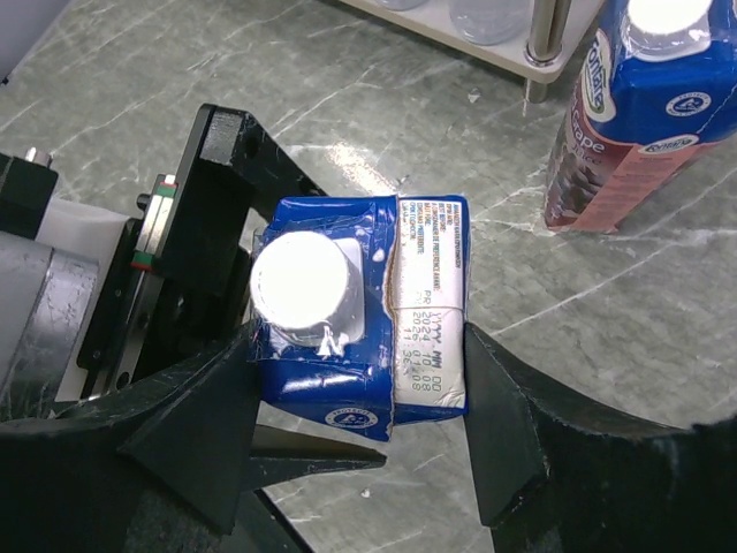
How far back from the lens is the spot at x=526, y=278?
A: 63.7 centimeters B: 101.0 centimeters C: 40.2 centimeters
C
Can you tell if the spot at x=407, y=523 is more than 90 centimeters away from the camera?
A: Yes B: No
B
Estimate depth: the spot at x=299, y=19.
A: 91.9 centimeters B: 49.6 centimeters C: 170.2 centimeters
B
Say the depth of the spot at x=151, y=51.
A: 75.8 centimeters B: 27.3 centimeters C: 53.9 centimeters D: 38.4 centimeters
C
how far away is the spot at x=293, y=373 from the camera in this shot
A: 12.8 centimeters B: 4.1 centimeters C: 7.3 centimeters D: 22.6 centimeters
A
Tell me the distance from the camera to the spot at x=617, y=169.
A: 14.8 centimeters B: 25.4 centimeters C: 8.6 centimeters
B
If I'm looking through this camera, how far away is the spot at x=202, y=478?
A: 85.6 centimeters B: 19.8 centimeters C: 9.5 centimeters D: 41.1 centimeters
C
